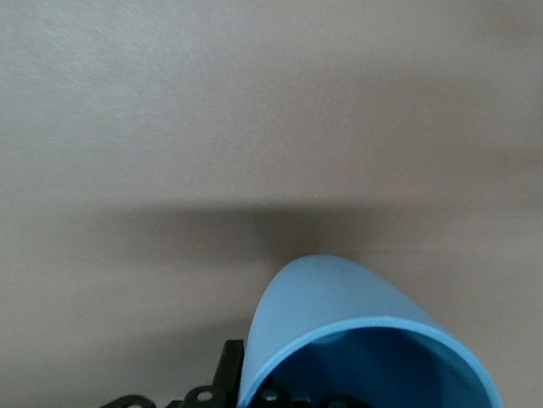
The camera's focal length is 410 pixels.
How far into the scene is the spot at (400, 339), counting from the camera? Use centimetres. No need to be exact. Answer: 18 centimetres.
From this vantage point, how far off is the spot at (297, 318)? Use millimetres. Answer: 125 millimetres.
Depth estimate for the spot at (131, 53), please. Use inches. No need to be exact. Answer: 7 inches.
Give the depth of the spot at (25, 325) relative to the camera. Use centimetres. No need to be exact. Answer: 20 centimetres.
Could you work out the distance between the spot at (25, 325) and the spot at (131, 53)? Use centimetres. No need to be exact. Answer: 14 centimetres.
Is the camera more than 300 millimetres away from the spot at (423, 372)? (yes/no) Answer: No.
